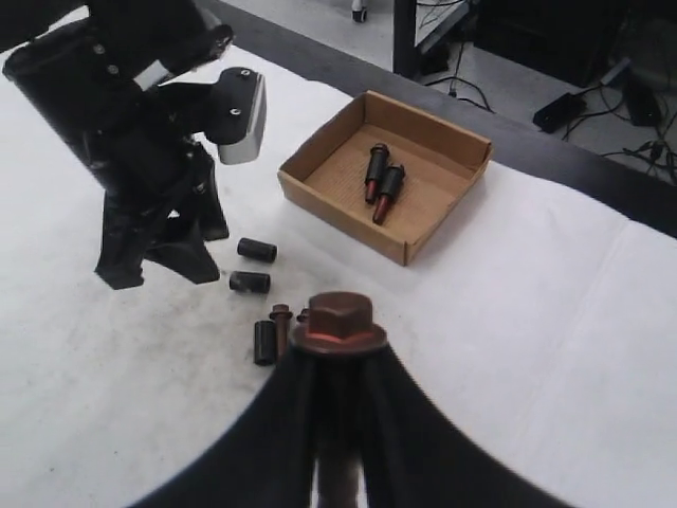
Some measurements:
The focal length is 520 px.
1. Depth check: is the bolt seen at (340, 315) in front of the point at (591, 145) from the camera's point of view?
yes
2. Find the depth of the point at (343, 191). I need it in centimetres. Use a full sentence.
From where the picture was taken, the point at (343, 191) is about 53.9 centimetres away.
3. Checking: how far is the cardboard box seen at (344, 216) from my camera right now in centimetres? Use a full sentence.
The cardboard box seen at (344, 216) sits 48.2 centimetres from the camera.
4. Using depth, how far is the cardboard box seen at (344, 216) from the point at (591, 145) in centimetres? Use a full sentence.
The Euclidean distance from the cardboard box seen at (344, 216) to the point at (591, 145) measures 126.5 centimetres.
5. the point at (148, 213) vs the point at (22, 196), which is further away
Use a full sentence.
Seen from the camera, of the point at (148, 213) and the point at (22, 196) the further one is the point at (22, 196).
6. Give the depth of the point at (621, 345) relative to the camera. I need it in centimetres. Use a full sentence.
The camera sees the point at (621, 345) at a depth of 42.6 centimetres.
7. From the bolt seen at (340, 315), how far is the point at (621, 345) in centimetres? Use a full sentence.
The distance of the bolt seen at (340, 315) from the point at (621, 345) is about 40.1 centimetres.
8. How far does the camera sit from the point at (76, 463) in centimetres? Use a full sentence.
In this image, the depth of the point at (76, 463) is roughly 39.7 centimetres.
